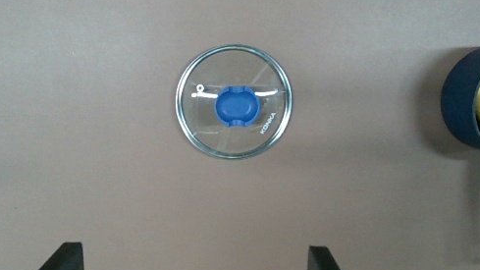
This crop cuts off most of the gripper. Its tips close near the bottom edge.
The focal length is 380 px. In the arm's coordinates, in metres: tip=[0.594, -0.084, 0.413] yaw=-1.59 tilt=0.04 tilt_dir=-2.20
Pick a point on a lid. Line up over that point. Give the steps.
Lid: at (234, 101)
Going straight down, the gripper lands at: (205, 134)
Error right in the image ≈ 0.041 m
Error up in the image ≈ 0.054 m
Image right, in the arm's axes = (cos(yaw), sin(yaw)) = (cos(-1.59), sin(-1.59)) = (-0.019, -1.000)
Image up, in the arm's axes = (-sin(yaw), cos(yaw)) = (1.000, -0.019)
Move = error right · image right + error up · image up = 0.041 · (-0.019, -1.000) + 0.054 · (1.000, -0.019) = (0.053, -0.042) m
Goal = tip + move = (0.594, -0.084) + (0.053, -0.042) = (0.647, -0.126) m
Distance to move = √(0.053² + (-0.042)²) = 0.068 m
Lined up before moving (within 0.02 m)? 0.068 ≥ 0.02, so no
